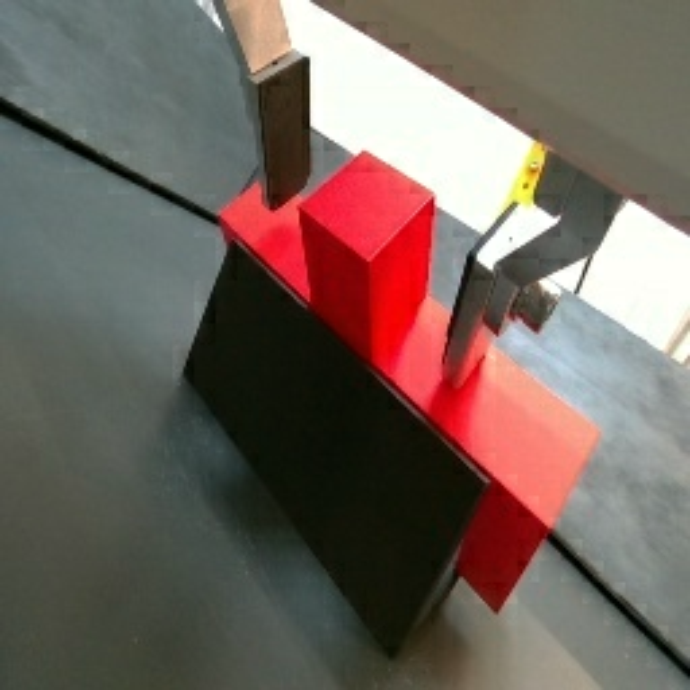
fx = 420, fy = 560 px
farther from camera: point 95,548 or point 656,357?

point 656,357

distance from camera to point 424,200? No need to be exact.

~0.13 meters

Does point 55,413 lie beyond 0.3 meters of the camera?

no

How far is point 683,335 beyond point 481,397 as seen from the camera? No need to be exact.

~0.32 meters

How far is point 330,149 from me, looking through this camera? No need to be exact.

~0.60 meters

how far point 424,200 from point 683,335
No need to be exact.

~0.48 meters

